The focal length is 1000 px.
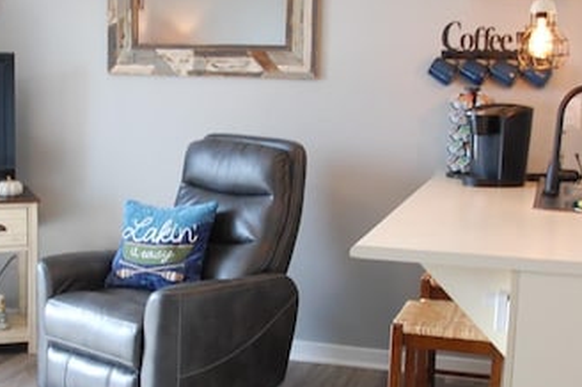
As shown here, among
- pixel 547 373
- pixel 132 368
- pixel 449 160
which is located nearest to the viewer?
pixel 547 373

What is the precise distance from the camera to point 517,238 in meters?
2.52

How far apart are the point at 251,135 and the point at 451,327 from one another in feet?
4.85

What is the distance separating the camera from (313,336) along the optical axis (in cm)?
429

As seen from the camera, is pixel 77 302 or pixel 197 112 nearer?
pixel 77 302

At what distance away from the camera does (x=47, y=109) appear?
14.8ft

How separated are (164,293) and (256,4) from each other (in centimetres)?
152

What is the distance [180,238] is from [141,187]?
922 mm

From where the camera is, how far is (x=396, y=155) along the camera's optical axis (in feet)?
13.5

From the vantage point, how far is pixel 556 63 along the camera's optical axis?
386cm

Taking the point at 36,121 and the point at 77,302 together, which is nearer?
the point at 77,302

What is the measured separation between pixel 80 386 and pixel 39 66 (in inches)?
68.4

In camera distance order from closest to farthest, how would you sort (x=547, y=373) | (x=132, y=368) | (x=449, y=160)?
(x=547, y=373) → (x=132, y=368) → (x=449, y=160)

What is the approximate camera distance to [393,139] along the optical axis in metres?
4.10

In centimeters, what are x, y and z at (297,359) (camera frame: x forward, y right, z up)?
(428, 3, -71)

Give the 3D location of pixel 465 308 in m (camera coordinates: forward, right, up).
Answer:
(2.57, 0.44, -0.29)

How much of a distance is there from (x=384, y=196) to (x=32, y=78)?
169cm

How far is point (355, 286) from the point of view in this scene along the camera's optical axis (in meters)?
4.22

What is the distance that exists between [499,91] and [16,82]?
2146mm

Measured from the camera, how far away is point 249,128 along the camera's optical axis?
4.26m

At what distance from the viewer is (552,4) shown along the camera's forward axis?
353cm

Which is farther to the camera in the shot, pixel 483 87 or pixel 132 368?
pixel 483 87

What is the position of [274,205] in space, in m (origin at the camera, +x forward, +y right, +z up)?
(3.61, -0.06, -0.04)
